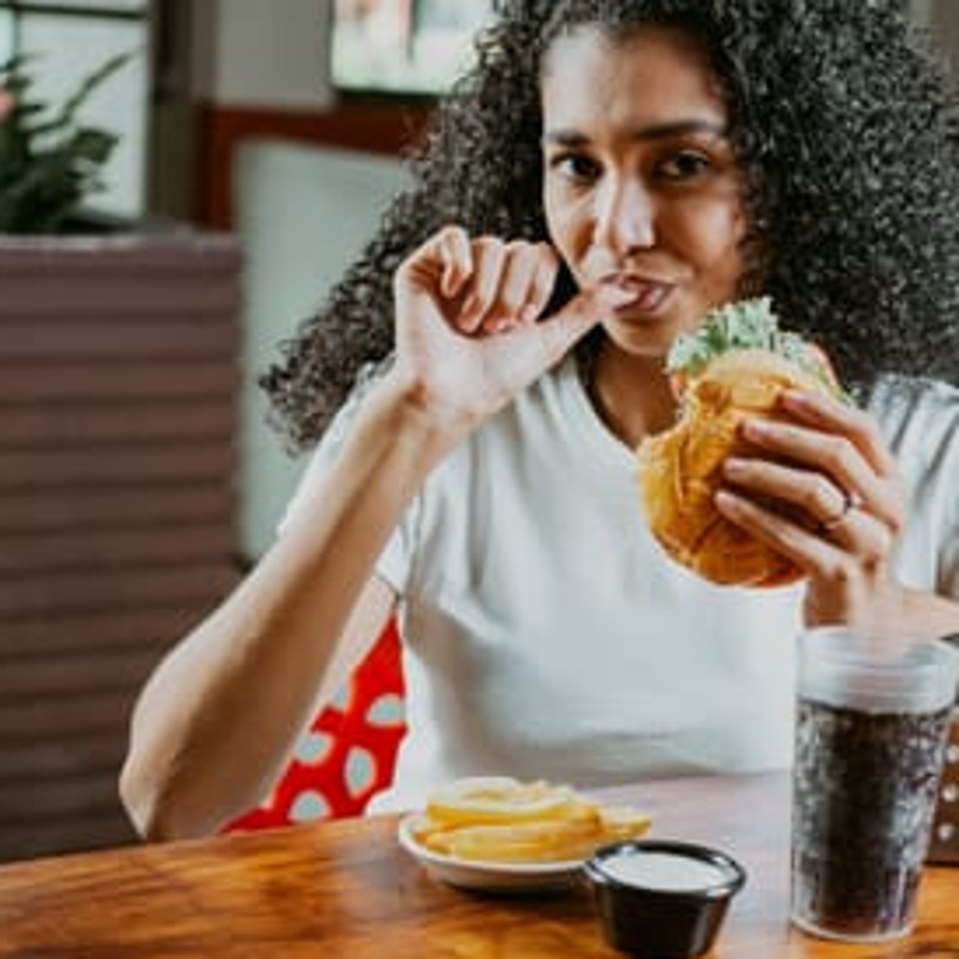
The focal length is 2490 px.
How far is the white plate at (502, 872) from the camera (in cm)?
158.8
